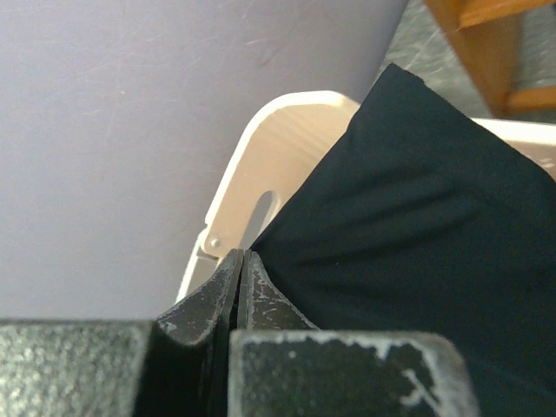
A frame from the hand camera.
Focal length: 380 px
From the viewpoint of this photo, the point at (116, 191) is 33 cm away.
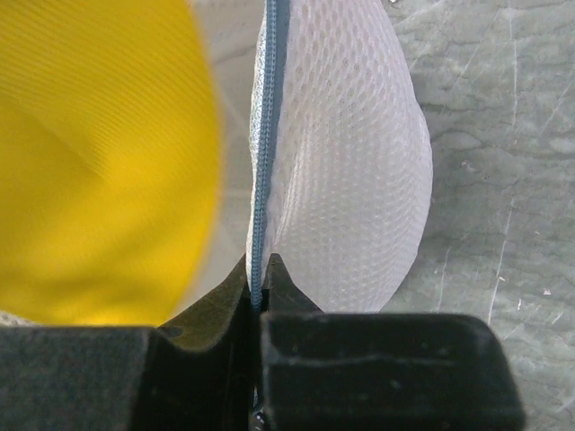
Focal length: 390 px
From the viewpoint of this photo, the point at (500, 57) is 17 cm away.
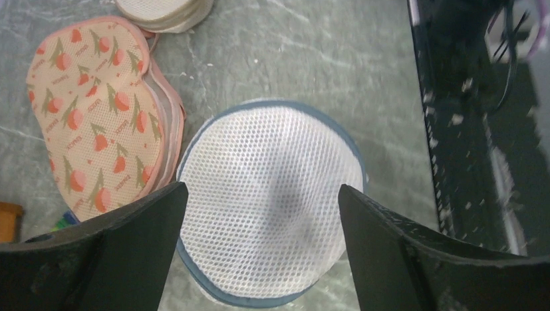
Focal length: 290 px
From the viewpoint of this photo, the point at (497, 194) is 30 cm away.
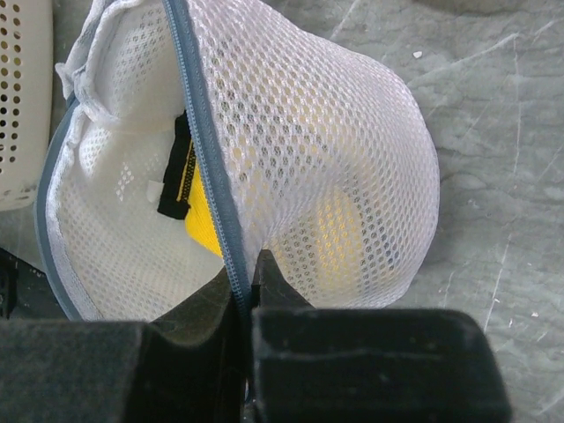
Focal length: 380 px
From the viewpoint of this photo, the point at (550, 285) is 20 cm away.
